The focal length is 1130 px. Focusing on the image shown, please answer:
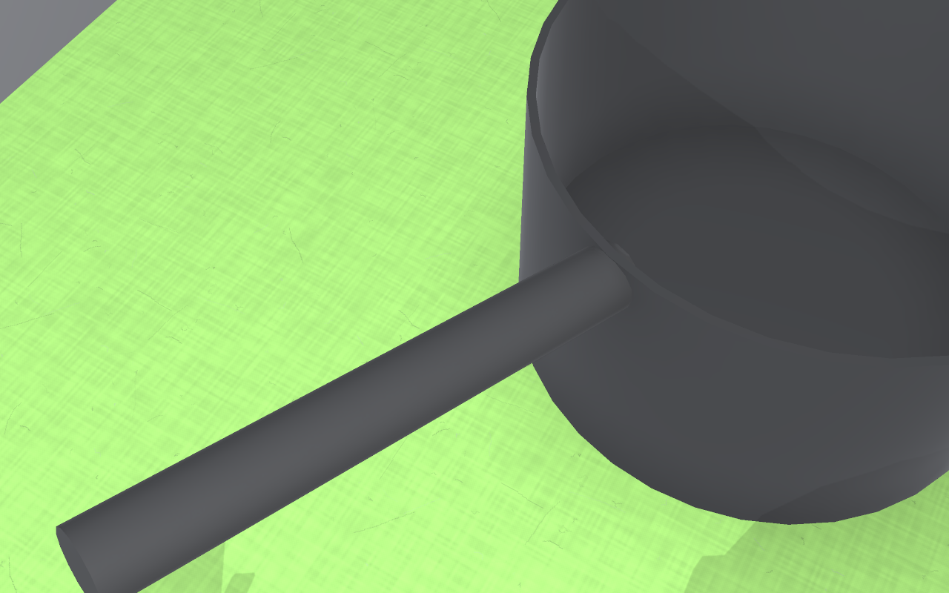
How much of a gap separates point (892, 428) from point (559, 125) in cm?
17.5

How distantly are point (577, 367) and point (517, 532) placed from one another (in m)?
0.06

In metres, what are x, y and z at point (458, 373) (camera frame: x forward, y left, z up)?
(0.299, 0.004, -0.020)

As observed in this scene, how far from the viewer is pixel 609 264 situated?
1.083 feet

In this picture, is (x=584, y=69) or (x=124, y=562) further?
(x=584, y=69)

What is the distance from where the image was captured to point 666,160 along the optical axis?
500 millimetres

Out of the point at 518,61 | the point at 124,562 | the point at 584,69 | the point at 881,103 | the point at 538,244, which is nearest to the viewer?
the point at 124,562

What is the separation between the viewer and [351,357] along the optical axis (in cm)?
44.5

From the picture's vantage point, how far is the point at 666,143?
506 mm

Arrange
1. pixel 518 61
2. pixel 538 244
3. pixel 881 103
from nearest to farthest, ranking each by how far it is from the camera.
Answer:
pixel 538 244 → pixel 881 103 → pixel 518 61

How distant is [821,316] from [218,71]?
0.29 meters

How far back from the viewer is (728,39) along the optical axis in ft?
1.55

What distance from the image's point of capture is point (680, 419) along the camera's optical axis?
367 mm

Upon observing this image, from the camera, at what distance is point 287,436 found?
27.3 cm

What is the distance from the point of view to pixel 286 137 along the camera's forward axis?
509mm

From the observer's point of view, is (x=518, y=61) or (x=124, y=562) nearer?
(x=124, y=562)

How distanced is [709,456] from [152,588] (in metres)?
0.20

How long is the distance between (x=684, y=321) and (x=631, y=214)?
0.534 feet

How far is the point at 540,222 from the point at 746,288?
127mm

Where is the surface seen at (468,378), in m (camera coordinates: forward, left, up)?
(0.301, 0.002, -0.022)

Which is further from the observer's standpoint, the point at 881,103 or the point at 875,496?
the point at 881,103

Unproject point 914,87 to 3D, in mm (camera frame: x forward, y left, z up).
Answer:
(462, -179, 85)

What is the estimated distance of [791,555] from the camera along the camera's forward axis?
40.2 cm
